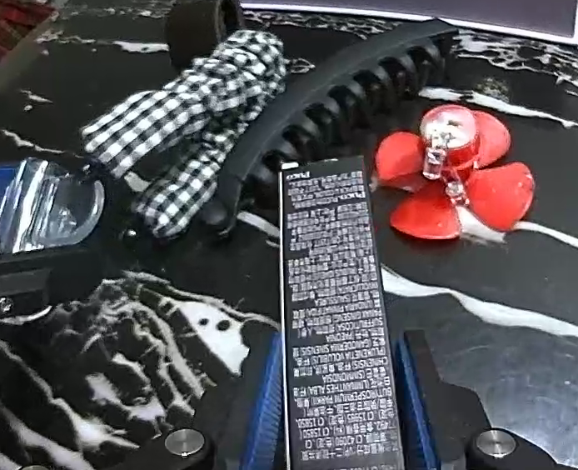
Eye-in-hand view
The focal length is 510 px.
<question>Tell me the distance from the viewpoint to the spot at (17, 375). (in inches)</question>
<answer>6.6 in</answer>
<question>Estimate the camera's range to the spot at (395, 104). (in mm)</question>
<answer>194 mm</answer>
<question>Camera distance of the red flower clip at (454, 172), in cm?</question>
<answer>14.8 cm</answer>
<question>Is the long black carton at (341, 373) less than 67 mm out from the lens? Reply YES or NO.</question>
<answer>NO</answer>
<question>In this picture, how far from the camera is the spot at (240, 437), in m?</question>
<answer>0.082 m</answer>
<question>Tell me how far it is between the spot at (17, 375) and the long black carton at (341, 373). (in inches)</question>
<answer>5.1 in</answer>
